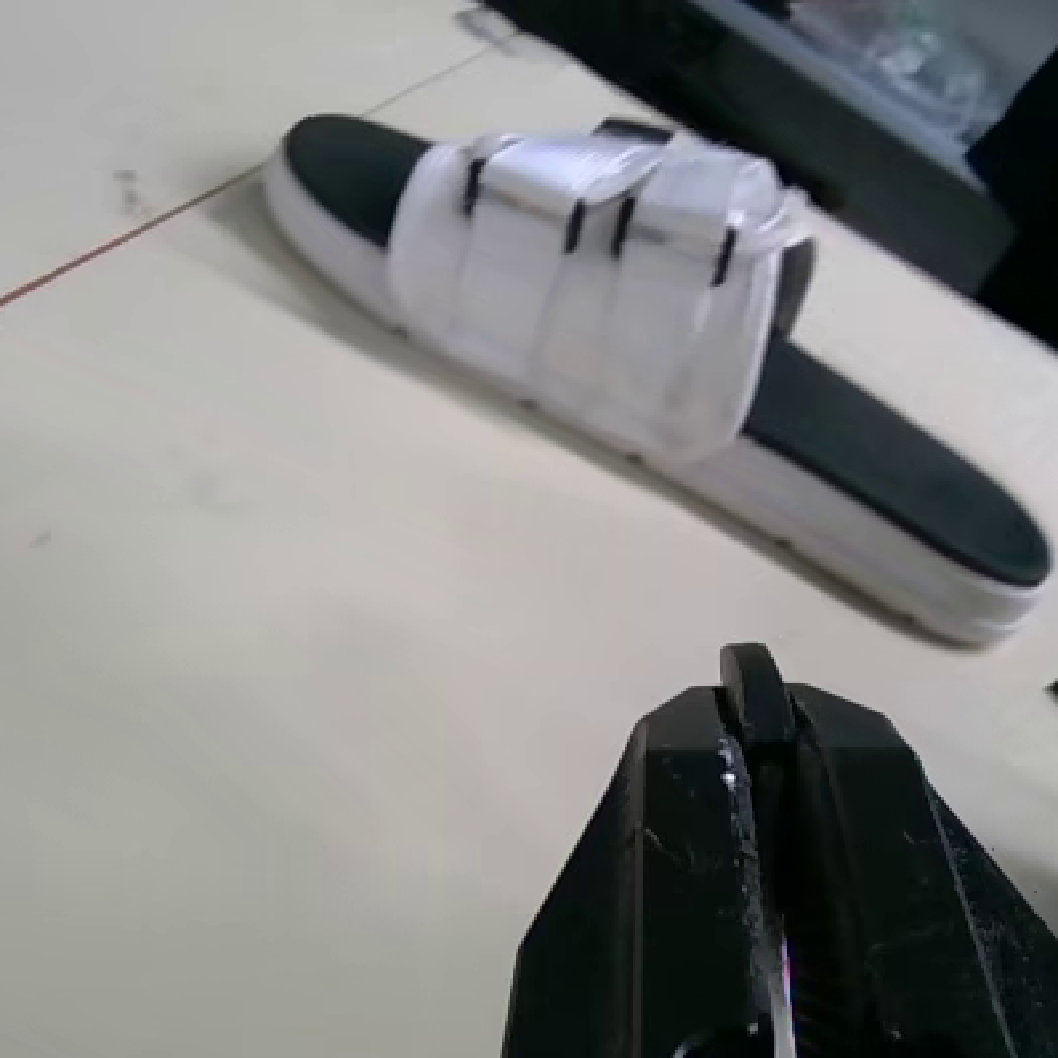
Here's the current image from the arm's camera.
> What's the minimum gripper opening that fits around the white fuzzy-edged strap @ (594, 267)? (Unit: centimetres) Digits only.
10.1
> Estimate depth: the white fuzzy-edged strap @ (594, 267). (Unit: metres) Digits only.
0.270
